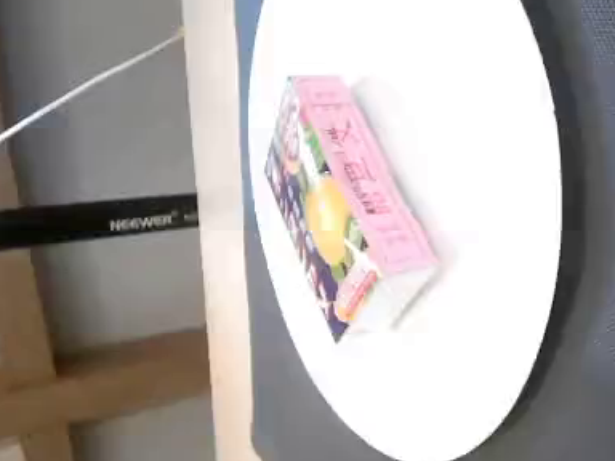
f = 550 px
Give the depth of point column 602, row 61 relative to the camera. Use inches. Number only. 4.5
Distance of point column 564, row 154 from the lens (inches)? Number only. 4.9
In three-dimensional space, how far apart are point column 602, row 61 and point column 532, row 23 (inches)? Number only. 0.7
please estimate depth for point column 602, row 218
Use inches. Number only. 4.6
camera to point column 602, row 234 distance pls
Use inches. Number only. 4.6
Tell me if point column 545, row 375 is beyond 9.4 inches from the camera. No.
